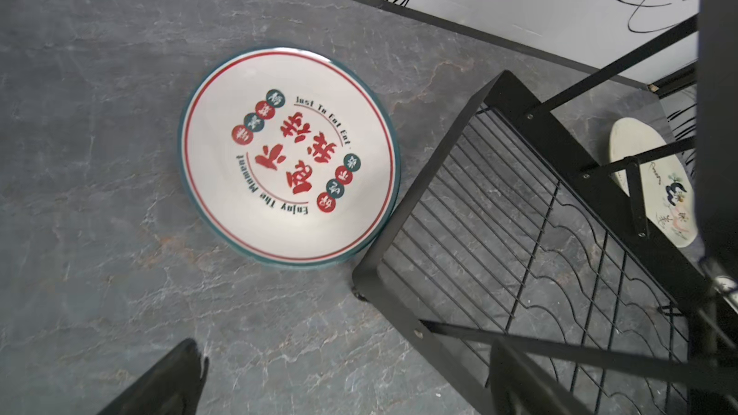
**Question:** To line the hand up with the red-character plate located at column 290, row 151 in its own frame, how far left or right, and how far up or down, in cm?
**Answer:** Left: 5.1 centimetres / down: 2.6 centimetres

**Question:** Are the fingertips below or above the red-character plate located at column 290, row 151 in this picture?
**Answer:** Below

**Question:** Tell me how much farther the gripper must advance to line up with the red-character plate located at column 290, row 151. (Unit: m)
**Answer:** 0.211 metres

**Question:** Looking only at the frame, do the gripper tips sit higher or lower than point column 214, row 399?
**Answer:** Higher

